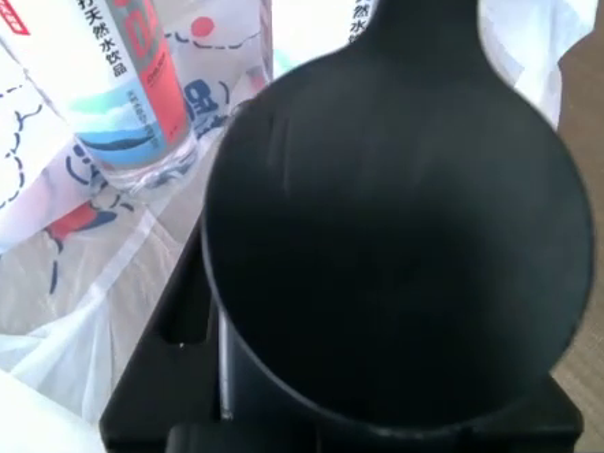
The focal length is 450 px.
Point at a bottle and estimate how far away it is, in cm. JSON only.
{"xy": [78, 30], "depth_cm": 14.6}
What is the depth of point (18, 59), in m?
0.160
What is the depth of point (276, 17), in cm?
15.7
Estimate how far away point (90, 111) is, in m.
0.182
